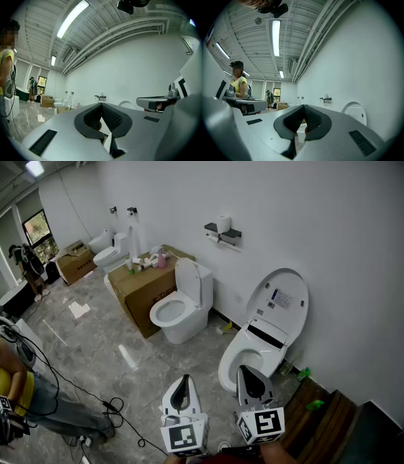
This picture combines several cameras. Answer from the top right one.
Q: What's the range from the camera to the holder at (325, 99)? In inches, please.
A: 40.7in
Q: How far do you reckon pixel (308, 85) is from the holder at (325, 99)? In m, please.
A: 1.285m
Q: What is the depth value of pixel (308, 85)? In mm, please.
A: 2274mm
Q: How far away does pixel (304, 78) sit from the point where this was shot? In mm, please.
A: 2952mm
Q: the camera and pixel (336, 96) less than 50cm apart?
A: nope
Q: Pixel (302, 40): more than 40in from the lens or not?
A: yep
